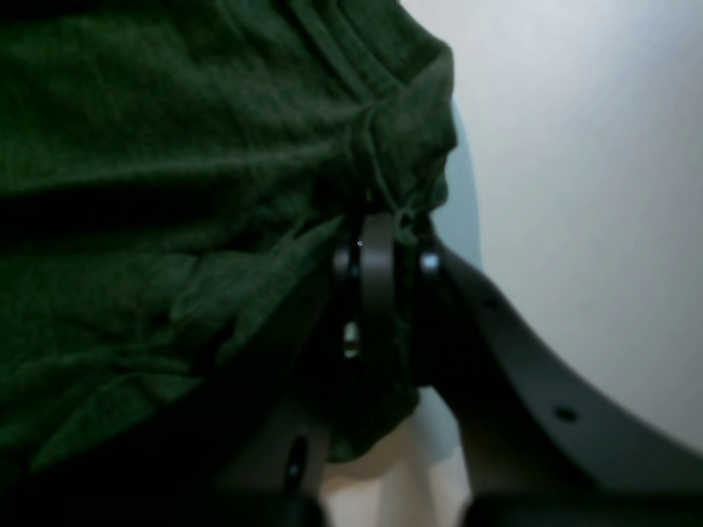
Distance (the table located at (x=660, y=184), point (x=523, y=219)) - 1.7 inches
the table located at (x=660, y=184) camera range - 4.6 inches
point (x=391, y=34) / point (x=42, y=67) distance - 3.8 inches
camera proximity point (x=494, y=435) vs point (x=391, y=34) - Point (x=494, y=435)
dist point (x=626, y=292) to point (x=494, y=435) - 3.3 inches
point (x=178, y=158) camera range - 4.7 inches
